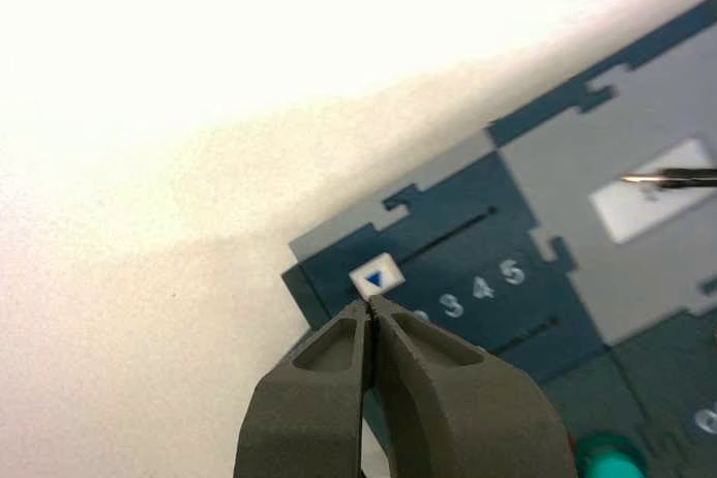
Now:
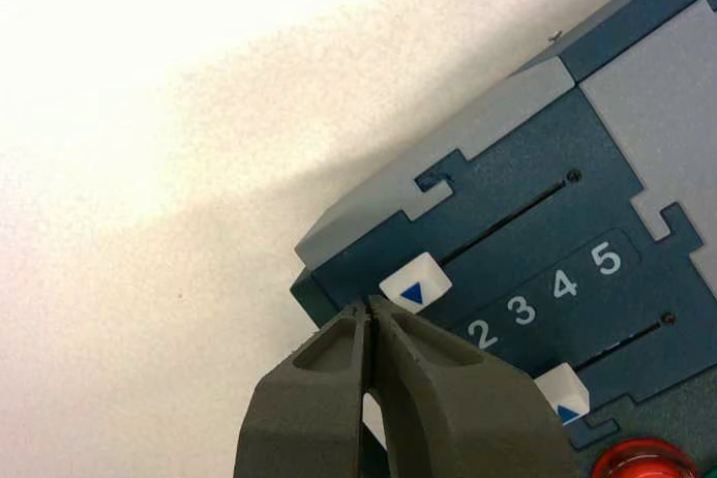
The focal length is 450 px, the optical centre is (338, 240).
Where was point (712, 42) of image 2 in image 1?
[580, 133]
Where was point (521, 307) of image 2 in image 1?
[451, 303]
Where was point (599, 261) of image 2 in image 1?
[508, 273]
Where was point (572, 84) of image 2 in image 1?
[494, 148]
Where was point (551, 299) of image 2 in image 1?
[472, 299]
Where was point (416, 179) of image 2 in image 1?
[383, 201]
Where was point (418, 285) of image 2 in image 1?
[379, 275]
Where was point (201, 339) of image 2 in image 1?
[186, 336]
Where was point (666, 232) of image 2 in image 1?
[554, 256]
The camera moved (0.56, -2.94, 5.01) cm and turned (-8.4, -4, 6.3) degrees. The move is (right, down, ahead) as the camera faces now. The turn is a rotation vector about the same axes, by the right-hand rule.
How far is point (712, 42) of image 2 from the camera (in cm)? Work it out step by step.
Same point in image 1: (580, 133)
Lens distortion: small
With the camera's turn undone = (580, 133) rotated by (8.4, 4, -6.3) degrees = (618, 23)
Parallax in x = 618 − 712 = -94 px
Pixels from centre = 618 − 338 = 280 px
Depth = (focal length × move right − pixels from centre × move ahead) ÷ parallax = (450 × 0.56 − 280 × 5.01) ÷ (-94) = (252 − 1402.8) ÷ (-94) = -1150.8 ÷ (-94) = 12.2 cm
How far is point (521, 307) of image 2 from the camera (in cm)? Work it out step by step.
Same point in image 1: (451, 303)
Lens distortion: small
With the camera's turn undone = (451, 303) rotated by (8.4, 4, -6.3) degrees = (487, 223)
Parallax in y = 223 − 307 = -84 px
Pixels from centre = 223 − 240 = -17 px
Depth = (focal length × move down − pixels from centre × move ahead) ÷ parallax = (450 × (-2.94) − (-17) × 5.01) ÷ (-84) = (-1323 − (-85.17)) ÷ (-84) = -1237.83 ÷ (-84) = 14.7 cm
